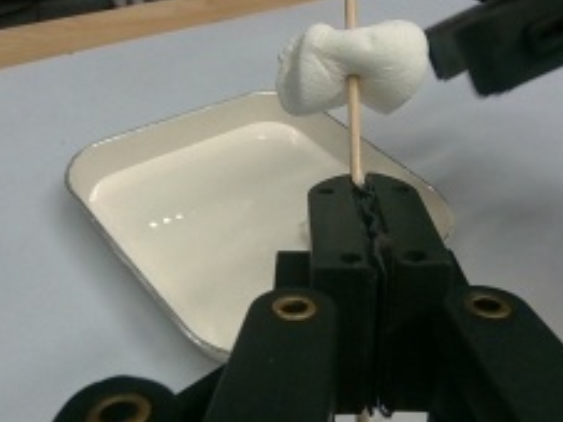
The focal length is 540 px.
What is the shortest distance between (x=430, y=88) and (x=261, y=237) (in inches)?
8.23

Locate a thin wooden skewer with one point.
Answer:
[355, 127]

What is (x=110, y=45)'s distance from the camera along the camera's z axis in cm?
39.4

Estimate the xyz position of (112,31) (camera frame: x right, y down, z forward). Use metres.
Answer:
(-0.140, -0.150, 0.454)

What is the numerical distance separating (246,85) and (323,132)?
8.1cm

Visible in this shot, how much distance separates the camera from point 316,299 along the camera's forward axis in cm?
7.5

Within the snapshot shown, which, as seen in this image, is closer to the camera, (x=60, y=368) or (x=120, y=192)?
(x=60, y=368)

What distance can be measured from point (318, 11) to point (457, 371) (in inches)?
18.23

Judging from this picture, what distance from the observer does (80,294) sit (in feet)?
0.759

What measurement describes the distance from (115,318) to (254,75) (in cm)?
21.8

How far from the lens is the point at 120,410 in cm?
6.2

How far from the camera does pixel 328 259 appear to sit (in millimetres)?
81

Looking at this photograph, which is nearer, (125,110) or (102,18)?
(125,110)

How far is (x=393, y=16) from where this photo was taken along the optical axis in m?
0.494

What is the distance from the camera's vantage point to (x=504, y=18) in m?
0.156

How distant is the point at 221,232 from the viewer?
0.265 m

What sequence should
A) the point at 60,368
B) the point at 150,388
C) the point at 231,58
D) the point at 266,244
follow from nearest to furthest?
1. the point at 150,388
2. the point at 60,368
3. the point at 266,244
4. the point at 231,58

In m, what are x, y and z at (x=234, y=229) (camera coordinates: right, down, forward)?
(-0.023, 0.009, 0.266)
